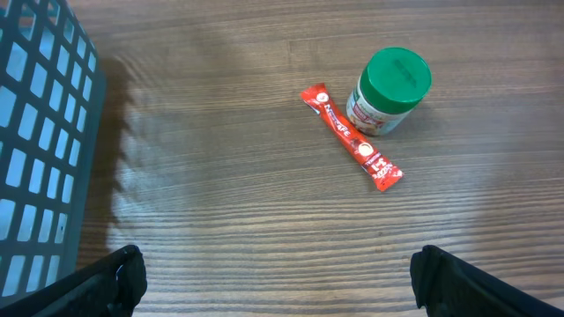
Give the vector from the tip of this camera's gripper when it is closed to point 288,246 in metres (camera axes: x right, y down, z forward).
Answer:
(0.008, 0.061, 0.214)

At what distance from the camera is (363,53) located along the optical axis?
39.2 centimetres

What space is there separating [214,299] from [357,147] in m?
0.226

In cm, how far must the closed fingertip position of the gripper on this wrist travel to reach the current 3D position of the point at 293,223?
22.5

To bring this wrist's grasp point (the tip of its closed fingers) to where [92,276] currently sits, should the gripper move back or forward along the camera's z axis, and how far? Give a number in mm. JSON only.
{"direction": "back", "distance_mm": 24}

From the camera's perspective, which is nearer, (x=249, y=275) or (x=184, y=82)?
(x=249, y=275)

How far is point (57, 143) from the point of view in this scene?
24.8cm

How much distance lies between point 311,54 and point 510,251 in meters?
0.335

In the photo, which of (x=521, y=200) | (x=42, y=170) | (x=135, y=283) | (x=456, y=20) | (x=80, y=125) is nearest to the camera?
(x=135, y=283)

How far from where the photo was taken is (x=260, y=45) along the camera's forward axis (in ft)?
1.280

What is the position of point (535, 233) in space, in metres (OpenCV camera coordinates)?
(0.288, 0.084, 0.322)

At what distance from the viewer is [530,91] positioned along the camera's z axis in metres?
0.382

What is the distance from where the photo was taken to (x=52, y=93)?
9.52 inches

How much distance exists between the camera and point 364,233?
31.6 centimetres

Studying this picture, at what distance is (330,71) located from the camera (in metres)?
0.381

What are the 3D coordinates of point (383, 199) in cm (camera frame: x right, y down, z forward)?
(11.6, 4.6, 32.8)

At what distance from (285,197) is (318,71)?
17.5 cm

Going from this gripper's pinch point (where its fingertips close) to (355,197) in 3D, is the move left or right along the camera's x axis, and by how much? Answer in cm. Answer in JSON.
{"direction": "right", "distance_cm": 8.5}

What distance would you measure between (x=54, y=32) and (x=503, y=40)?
0.546 meters

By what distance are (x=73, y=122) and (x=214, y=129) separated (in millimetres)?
141

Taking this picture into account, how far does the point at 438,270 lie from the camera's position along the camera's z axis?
0.277 ft

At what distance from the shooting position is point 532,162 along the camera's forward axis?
1.146 ft

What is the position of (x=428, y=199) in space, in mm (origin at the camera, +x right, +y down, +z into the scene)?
(170, 46, 330)

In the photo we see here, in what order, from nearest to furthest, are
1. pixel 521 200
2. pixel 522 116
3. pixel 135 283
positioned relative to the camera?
1. pixel 135 283
2. pixel 521 200
3. pixel 522 116

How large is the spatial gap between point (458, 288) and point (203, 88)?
35.0cm

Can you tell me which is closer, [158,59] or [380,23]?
[158,59]

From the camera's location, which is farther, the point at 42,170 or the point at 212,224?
the point at 212,224
